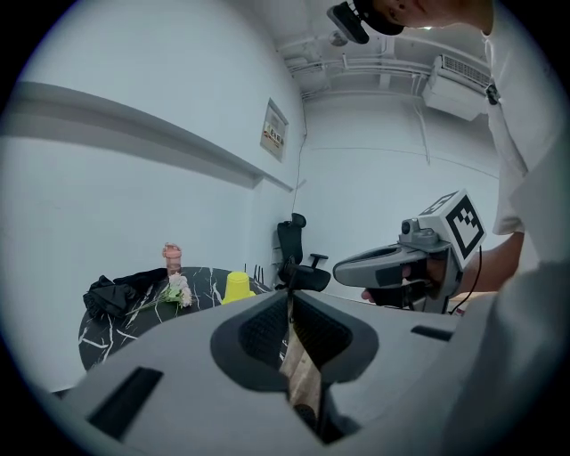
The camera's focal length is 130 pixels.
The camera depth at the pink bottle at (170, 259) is 52.5 centimetres.
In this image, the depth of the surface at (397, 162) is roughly 132.6 centimetres.
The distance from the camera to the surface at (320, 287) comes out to 128.4 centimetres.
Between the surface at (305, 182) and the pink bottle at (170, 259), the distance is 169.5 centimetres.
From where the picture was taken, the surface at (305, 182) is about 179.9 centimetres away.
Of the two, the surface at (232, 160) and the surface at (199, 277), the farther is the surface at (232, 160).
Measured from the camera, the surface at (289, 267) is 144.6 centimetres away.
